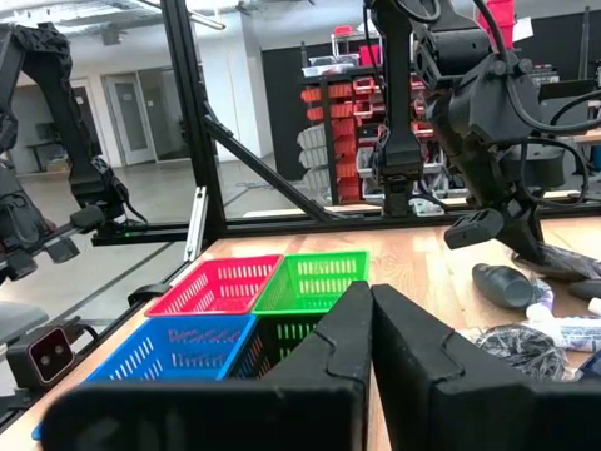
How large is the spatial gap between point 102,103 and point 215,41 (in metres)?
1.42

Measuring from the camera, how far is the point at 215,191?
796 millimetres

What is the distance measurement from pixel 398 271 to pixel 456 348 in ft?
1.71

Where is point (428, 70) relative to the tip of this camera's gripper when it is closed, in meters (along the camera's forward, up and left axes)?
(0.305, 0.180, -0.116)

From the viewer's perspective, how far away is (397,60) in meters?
0.63

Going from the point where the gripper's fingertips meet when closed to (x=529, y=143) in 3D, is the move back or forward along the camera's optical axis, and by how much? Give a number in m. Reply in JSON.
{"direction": "forward", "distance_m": 0.265}

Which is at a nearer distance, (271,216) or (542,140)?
(542,140)

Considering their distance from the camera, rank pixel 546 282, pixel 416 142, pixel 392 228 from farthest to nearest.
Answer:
pixel 392 228 → pixel 416 142 → pixel 546 282

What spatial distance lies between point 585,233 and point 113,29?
491.5cm

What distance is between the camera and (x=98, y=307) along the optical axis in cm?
254.9

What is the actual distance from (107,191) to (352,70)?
6.248 ft

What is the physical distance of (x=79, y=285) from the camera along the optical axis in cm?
289.0

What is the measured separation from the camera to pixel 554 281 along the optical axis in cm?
47.3

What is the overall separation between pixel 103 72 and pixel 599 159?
501.5 cm

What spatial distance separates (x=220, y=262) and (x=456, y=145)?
33.5 centimetres

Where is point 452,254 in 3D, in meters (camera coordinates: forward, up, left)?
(0.603, -0.045, -0.233)

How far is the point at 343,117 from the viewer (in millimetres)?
2613

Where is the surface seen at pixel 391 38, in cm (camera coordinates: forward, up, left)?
(61.6, 29.0, -14.1)

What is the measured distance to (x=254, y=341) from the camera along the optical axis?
0.37m

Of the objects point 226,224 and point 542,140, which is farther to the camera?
point 226,224

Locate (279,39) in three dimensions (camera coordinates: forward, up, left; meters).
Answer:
(4.203, 1.927, 0.208)

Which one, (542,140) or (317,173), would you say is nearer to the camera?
(542,140)

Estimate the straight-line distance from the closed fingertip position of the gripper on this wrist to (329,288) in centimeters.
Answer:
41.7

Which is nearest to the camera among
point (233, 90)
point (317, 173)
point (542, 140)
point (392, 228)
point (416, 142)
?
point (542, 140)

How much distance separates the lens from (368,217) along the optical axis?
30.89 inches

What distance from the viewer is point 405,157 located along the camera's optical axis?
69.8 centimetres

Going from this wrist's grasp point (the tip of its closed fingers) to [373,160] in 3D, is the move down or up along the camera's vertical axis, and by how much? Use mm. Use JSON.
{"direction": "up", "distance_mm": 135}
